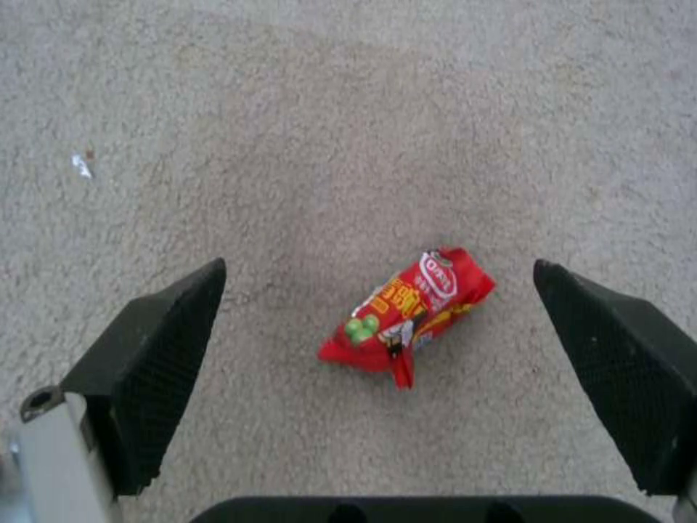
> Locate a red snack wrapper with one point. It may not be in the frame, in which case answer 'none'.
[409, 317]
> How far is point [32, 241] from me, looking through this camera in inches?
6.7 in
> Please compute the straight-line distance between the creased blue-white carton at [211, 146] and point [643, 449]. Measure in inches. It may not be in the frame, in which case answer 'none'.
none
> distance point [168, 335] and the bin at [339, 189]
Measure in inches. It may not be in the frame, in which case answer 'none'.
none
